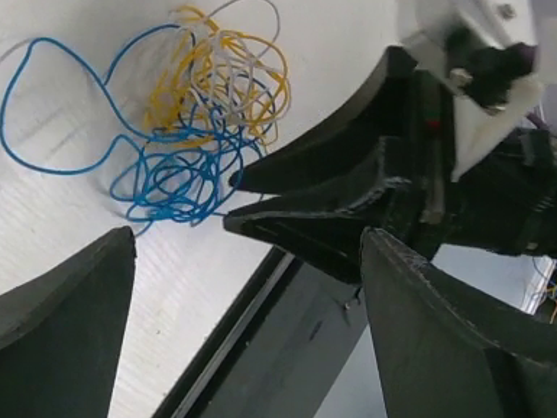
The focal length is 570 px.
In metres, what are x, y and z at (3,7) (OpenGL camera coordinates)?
(-0.126, 0.092, -0.246)

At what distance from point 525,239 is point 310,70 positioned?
220mm

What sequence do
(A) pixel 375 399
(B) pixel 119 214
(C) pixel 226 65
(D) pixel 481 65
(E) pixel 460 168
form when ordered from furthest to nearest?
(A) pixel 375 399 > (C) pixel 226 65 > (B) pixel 119 214 > (E) pixel 460 168 > (D) pixel 481 65

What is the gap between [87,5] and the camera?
276 millimetres

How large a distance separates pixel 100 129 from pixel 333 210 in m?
0.133

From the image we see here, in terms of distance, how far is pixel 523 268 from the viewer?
0.882 metres

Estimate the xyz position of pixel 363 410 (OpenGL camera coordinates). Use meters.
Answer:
(0.084, -0.201, -0.584)

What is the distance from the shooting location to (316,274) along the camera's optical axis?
1.552 ft

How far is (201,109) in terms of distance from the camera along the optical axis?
34.4cm

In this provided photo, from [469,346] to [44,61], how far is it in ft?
0.822

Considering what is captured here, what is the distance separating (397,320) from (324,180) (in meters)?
0.176

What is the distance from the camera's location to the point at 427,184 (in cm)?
22.9

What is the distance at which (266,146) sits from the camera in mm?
400

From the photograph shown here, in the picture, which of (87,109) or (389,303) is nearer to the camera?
(389,303)

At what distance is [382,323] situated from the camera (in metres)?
0.130

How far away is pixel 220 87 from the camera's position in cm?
35.4

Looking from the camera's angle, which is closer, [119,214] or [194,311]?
[119,214]

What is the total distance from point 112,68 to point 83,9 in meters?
0.034

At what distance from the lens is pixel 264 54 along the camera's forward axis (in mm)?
379

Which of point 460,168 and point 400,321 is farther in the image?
point 460,168

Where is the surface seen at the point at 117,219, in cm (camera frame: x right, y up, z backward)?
(-9.2, -0.6, -31.9)

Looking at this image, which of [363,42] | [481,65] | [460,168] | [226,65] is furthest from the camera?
[363,42]

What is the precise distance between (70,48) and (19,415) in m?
0.236
